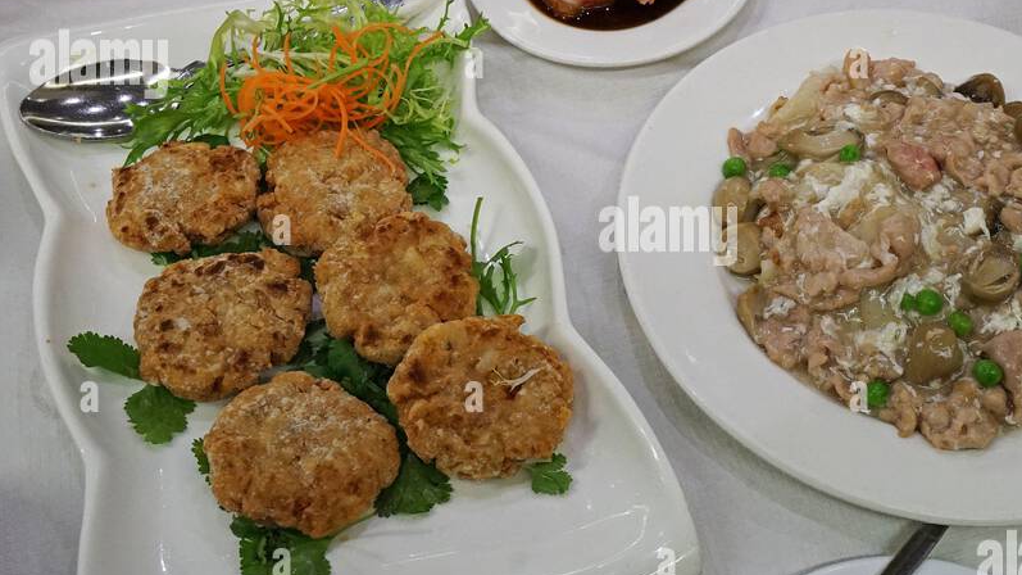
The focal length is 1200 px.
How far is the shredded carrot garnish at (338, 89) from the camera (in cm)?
54.6
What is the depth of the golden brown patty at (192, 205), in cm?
51.2
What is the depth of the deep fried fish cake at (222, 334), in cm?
47.6
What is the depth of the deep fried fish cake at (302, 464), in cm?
44.1
